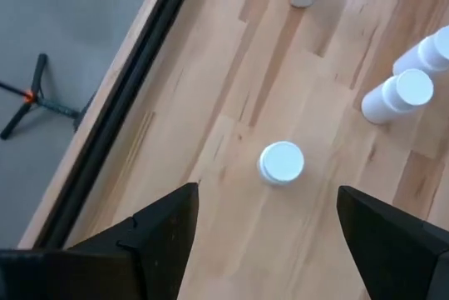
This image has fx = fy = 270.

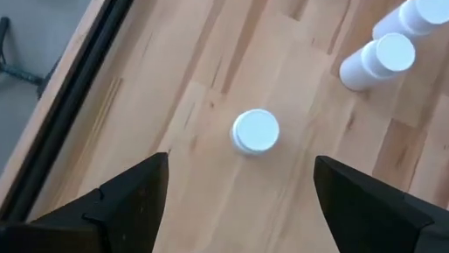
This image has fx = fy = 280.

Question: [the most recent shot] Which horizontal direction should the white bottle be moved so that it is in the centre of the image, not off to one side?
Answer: left

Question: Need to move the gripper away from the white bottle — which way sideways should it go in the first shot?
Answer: left

